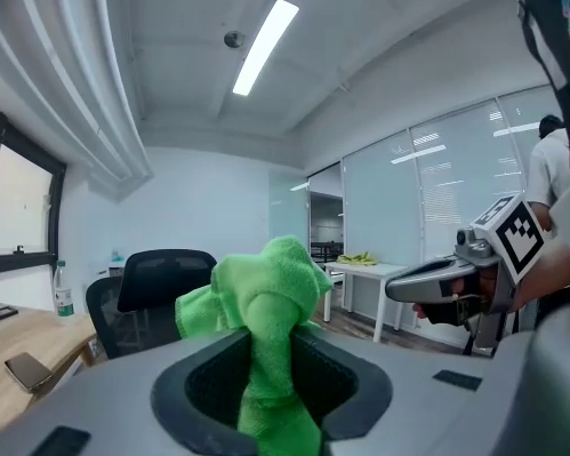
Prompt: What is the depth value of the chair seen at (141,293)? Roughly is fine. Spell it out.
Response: Thirty-nine centimetres.

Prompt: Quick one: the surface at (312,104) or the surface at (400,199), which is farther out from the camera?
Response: The surface at (312,104).

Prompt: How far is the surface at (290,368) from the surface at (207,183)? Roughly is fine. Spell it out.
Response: Two hundred eighty-seven centimetres.

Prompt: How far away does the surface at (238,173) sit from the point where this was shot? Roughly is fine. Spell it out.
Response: Two hundred eighty-two centimetres.

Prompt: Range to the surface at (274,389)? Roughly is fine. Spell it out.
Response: Eight centimetres.

